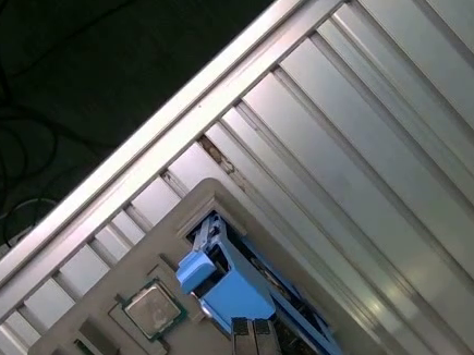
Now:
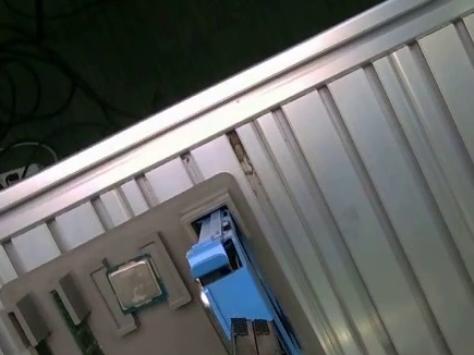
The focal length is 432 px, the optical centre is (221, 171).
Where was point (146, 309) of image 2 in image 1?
[171, 331]
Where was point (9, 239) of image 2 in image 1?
[21, 302]
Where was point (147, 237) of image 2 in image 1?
[151, 263]
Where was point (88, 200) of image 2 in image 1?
[86, 244]
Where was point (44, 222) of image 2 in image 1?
[50, 277]
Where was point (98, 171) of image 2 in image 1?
[86, 213]
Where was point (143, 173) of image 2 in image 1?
[129, 202]
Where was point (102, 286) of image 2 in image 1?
[123, 322]
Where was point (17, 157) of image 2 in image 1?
[22, 218]
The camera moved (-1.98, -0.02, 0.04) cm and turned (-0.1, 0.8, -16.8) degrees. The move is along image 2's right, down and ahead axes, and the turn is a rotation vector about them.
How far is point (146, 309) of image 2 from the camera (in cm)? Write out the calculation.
Same point in image 1: (171, 331)
Lens distortion: small
Corrected for the turn = (171, 331) rotated by (0.1, -0.8, 16.8) degrees = (121, 308)
Disparity in x = 121 - 146 = -25 px
Pixels from centre = 121 - 221 = -100 px
Depth = (focal length * move right - pixels from centre * move ahead) / disparity = (432 * (-1.98) - (-100) * 0.04) / (-25) = (-855.36 - (-4)) / (-25) = -851.36 / (-25) = 34.1 cm
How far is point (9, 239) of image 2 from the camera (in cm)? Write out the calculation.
Same point in image 1: (21, 302)
Lens distortion: small
Corrected for the turn = (21, 302) rotated by (0.1, -0.8, 16.8) degrees = (-16, 237)
Disparity in x = -16 - 9 = -25 px
Pixels from centre = -16 - 221 = -237 px
Depth = (focal length * move right - pixels from centre * move ahead) / disparity = (432 * (-1.98) - (-237) * 0.04) / (-25) = (-855.36 - (-9.48)) / (-25) = -845.88 / (-25) = 33.8 cm
